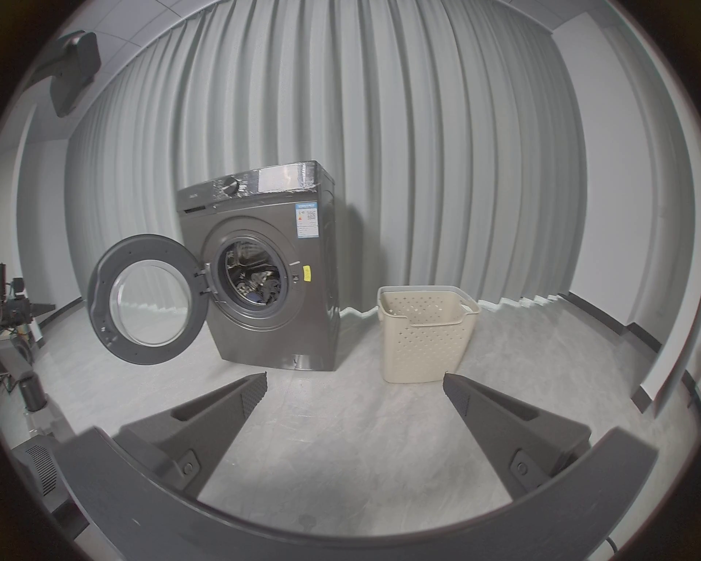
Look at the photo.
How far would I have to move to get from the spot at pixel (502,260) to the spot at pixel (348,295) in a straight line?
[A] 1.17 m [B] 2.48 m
A
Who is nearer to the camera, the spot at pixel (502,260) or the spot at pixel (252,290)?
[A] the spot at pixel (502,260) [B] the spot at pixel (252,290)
B
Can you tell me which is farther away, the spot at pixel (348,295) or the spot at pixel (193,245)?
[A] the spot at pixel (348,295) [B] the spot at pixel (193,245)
A
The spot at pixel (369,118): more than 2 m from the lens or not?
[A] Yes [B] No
B
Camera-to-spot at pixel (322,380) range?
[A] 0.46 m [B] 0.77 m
B
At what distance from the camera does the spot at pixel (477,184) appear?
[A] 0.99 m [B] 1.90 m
A
